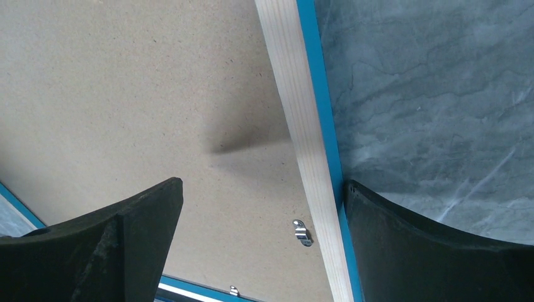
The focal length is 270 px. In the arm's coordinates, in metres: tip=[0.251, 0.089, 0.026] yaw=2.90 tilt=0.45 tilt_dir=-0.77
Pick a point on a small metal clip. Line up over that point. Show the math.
Small metal clip: pixel (301, 231)
Going straight down, the gripper lands at: (272, 166)
Offset right in the image ≈ 0.021 m
Offset up in the image ≈ -0.049 m
Image right, in the arm's axes = (cos(yaw), sin(yaw)) = (cos(2.90), sin(2.90)) = (-0.971, 0.239)
Image up, in the arm's axes = (-sin(yaw), cos(yaw)) = (-0.239, -0.971)
Move = offset right × image right + offset up × image up = 0.021 × (-0.971, 0.239) + (-0.049) × (-0.239, -0.971) = (-0.009, 0.053) m
Target = tip + move = (0.251, 0.089) + (-0.009, 0.053) = (0.242, 0.142) m
Distance to move = √((-0.009)² + 0.053²) = 0.054 m
Lined up before moving (within 0.02 m)? 0.054 ≥ 0.02, so no
